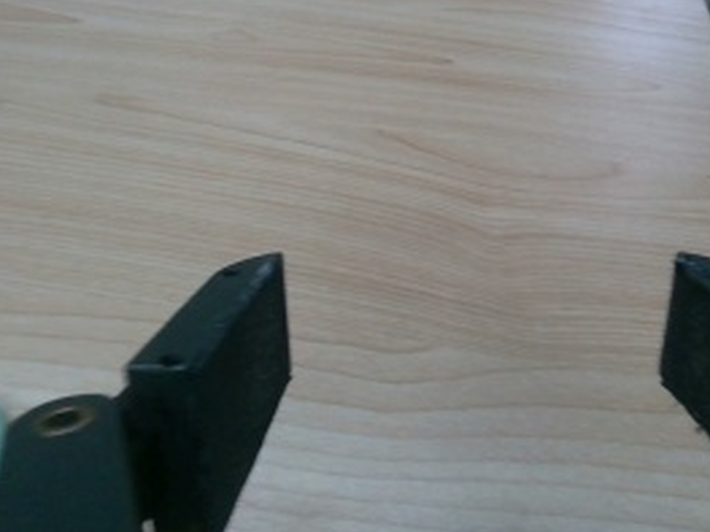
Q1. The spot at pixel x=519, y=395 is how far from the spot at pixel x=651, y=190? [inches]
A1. 4.2 in or so.

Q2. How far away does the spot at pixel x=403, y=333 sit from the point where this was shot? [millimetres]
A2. About 177 mm from the camera.

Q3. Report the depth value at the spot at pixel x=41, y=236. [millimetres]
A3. Around 206 mm.

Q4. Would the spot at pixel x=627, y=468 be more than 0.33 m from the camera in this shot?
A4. no

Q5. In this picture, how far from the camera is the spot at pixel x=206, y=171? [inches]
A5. The camera is 8.8 in from the spot at pixel x=206, y=171.

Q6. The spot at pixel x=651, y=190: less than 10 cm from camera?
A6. no

